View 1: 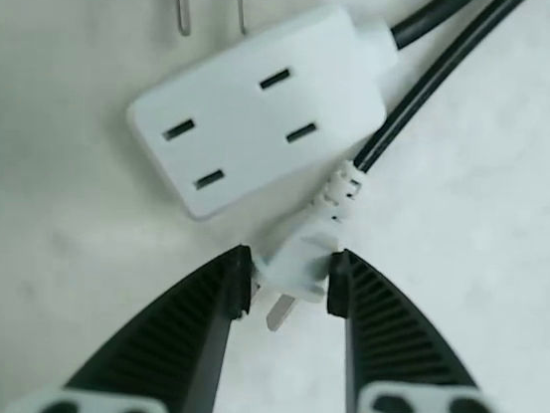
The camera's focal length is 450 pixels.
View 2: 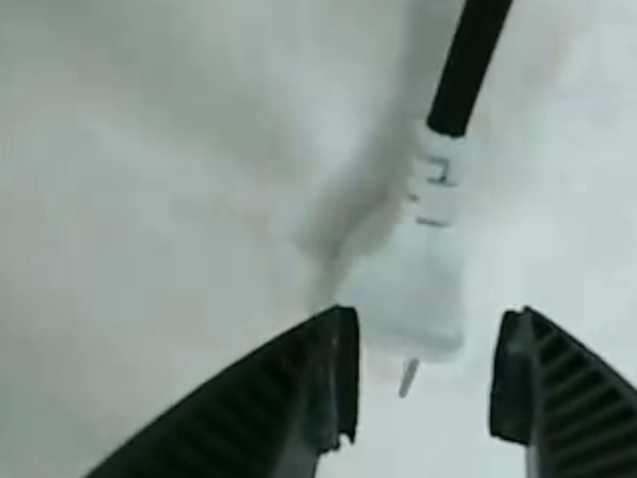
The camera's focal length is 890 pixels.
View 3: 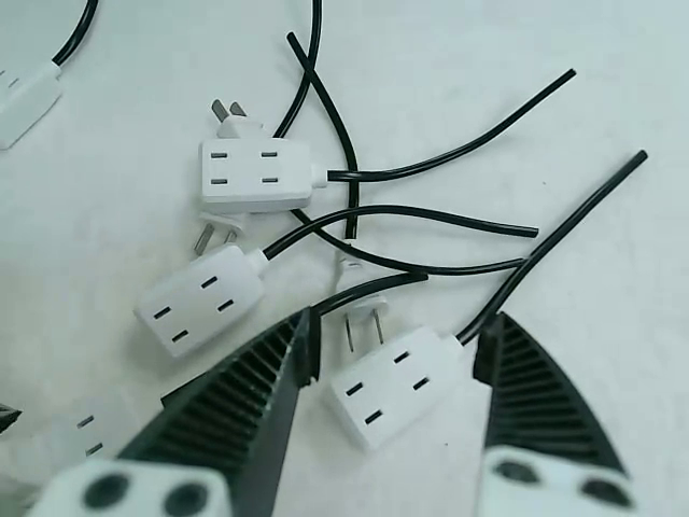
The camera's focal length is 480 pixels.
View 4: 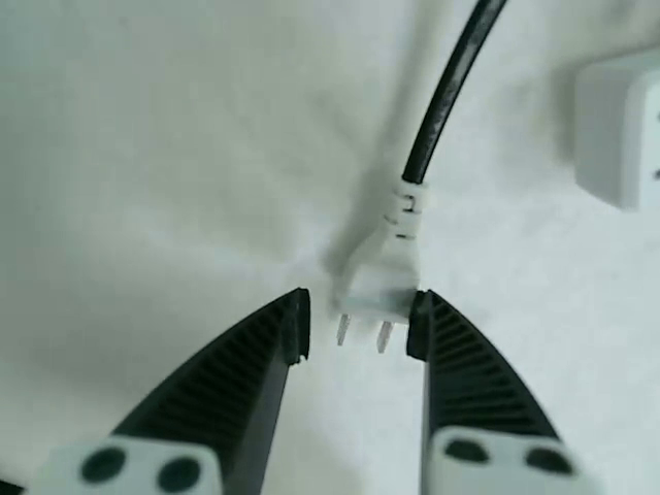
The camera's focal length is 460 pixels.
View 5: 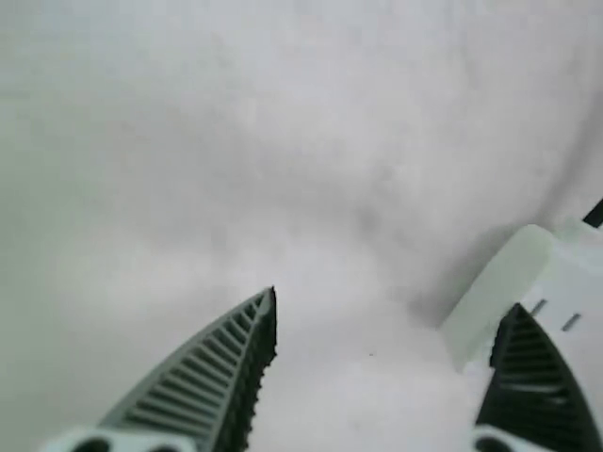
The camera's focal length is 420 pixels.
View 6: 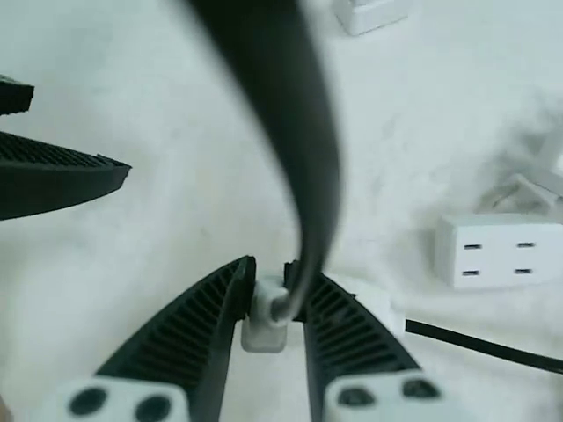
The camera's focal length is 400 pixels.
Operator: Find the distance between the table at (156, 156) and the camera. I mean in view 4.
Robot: 4.7 inches
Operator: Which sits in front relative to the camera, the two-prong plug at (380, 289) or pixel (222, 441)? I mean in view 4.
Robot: pixel (222, 441)
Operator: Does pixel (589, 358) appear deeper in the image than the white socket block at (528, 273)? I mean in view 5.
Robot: yes
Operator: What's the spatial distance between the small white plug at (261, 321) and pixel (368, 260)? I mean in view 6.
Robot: 3.3 inches
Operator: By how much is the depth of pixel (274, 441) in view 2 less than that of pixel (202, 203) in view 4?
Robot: 0.8 inches
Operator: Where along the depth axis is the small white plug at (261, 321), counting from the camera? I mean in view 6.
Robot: 4.9 inches
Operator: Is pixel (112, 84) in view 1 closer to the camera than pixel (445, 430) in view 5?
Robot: yes
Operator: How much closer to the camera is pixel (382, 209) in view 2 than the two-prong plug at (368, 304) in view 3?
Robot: 2.8 inches
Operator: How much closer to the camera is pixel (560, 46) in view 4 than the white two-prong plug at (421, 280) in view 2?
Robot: 1.0 inches
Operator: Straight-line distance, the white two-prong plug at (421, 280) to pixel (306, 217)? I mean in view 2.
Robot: 0.8 inches
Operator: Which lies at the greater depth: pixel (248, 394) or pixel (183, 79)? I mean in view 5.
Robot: pixel (183, 79)
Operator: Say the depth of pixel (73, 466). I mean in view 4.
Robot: 2.7 inches
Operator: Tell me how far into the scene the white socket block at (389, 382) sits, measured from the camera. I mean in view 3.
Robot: 7.2 inches
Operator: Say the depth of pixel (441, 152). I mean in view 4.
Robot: 4.6 inches
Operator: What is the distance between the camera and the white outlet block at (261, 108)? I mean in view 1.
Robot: 4.4 inches
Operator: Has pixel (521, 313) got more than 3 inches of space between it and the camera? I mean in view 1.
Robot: yes
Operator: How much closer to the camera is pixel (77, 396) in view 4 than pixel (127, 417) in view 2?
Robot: 1.1 inches
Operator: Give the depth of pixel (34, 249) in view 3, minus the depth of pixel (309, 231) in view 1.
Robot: 4.4 inches
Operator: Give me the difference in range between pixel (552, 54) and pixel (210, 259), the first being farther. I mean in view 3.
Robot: 2.6 inches
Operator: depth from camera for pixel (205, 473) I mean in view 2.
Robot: 3.9 inches
